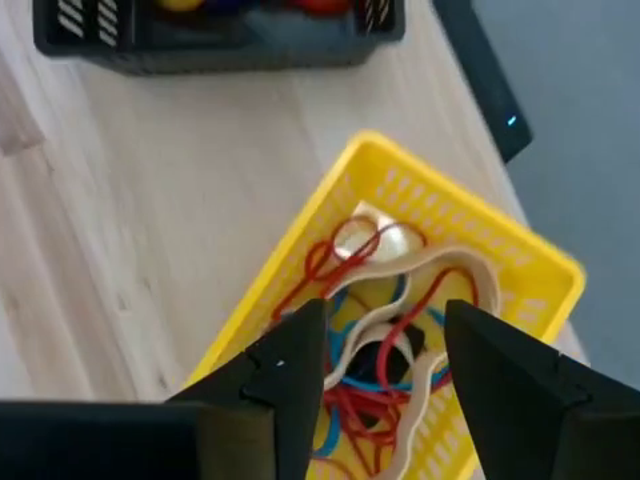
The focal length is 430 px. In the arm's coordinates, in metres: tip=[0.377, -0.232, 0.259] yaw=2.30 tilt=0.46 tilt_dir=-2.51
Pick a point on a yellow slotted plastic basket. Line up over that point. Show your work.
Yellow slotted plastic basket: pixel (376, 175)
Where the gripper would land: (353, 299)
Error right in the image ≈ 0.008 m
Error up in the image ≈ 0.059 m
Image right, in the arm's axes = (cos(yaw), sin(yaw)) = (cos(2.30), sin(2.30)) = (-0.666, 0.746)
Image up, in the arm's axes = (-sin(yaw), cos(yaw)) = (-0.746, -0.666)
Move = error right * image right + error up * image up = 0.008 * (-0.666, 0.746) + 0.059 * (-0.746, -0.666) = (-0.049, -0.033) m
New position = tip + move = (0.377, -0.232) + (-0.049, -0.033) = (0.328, -0.265) m
Length of the move = sqrt((-0.049)^2 + (-0.033)^2) = 0.059 m
Already lined up (within 0.02 m)? 0.059 >= 0.02, so no
